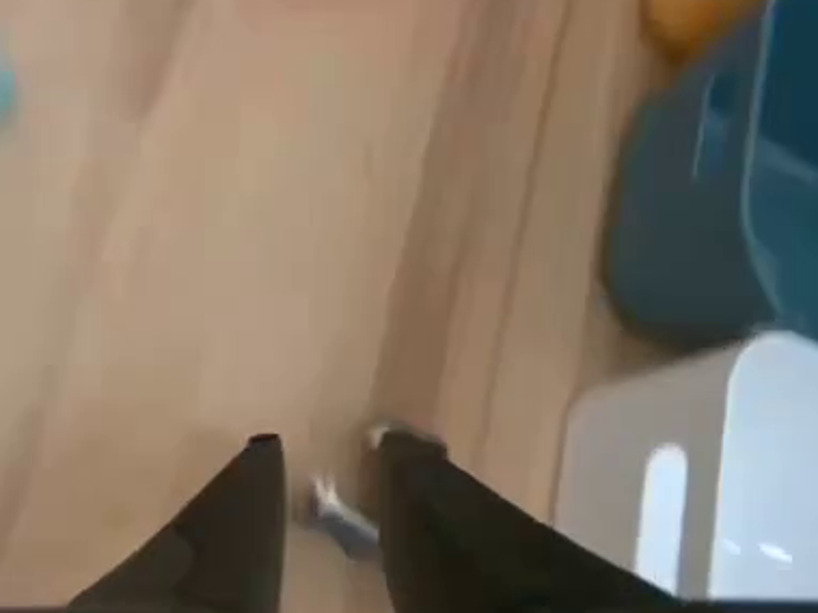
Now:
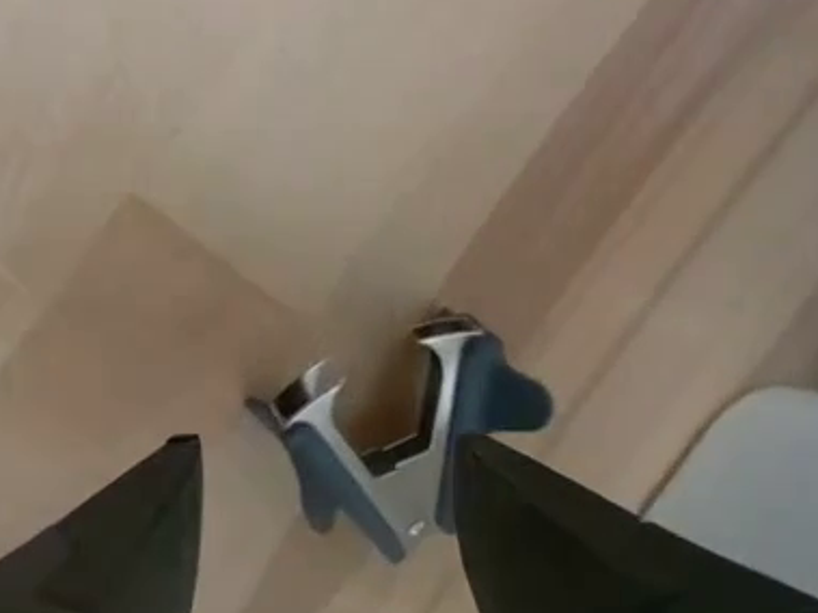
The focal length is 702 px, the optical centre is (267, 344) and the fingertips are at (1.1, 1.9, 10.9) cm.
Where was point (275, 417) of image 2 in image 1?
[308, 518]
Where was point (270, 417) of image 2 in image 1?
[306, 519]
